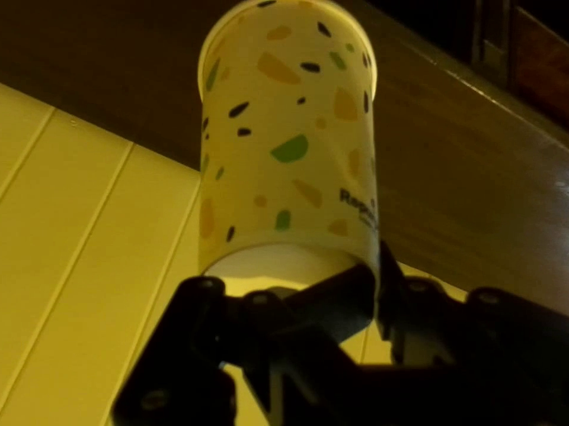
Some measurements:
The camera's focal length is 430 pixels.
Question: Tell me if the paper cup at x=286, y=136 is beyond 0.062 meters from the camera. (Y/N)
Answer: Y

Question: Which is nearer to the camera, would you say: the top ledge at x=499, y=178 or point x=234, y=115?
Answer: point x=234, y=115

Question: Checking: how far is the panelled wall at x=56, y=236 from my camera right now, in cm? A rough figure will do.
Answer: about 42 centimeters

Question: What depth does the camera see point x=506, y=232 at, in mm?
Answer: about 434 millimeters

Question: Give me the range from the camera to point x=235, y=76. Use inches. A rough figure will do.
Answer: about 6 inches

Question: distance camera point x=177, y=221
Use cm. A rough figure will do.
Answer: about 47 centimeters

